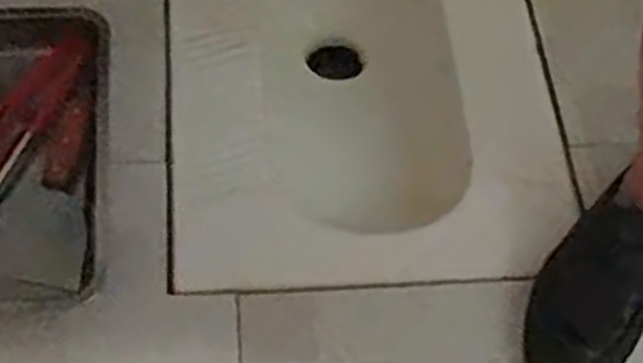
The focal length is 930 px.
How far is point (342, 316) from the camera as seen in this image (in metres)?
0.88

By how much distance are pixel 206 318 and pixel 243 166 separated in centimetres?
18.5

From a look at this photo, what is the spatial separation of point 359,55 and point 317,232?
0.31 metres

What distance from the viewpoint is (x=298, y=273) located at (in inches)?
35.72

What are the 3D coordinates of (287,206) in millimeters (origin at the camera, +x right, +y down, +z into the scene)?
(-36, 26, 954)

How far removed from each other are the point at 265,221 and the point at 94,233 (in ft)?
0.56

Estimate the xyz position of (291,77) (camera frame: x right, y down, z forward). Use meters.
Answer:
(-0.037, -0.124, 1.111)

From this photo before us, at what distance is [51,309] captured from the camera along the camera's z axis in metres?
0.84

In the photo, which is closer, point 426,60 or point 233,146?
point 233,146

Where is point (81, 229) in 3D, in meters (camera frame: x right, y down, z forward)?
(-0.230, 0.046, 0.879)

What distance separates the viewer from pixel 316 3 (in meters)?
1.16

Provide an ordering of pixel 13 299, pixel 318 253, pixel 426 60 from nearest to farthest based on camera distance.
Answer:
pixel 13 299, pixel 318 253, pixel 426 60

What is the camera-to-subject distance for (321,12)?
1157 mm

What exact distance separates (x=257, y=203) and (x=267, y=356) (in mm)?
171

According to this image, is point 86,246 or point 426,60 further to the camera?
point 426,60

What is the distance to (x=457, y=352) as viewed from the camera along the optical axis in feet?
2.85

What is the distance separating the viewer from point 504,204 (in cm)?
95.5

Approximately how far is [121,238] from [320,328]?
0.21 m

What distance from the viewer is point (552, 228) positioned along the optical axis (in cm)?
92.6

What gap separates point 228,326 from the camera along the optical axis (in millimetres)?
865

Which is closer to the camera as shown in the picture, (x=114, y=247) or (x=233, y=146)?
(x=114, y=247)

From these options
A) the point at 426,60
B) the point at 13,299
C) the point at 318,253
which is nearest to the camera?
the point at 13,299

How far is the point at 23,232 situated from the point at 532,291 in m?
0.48
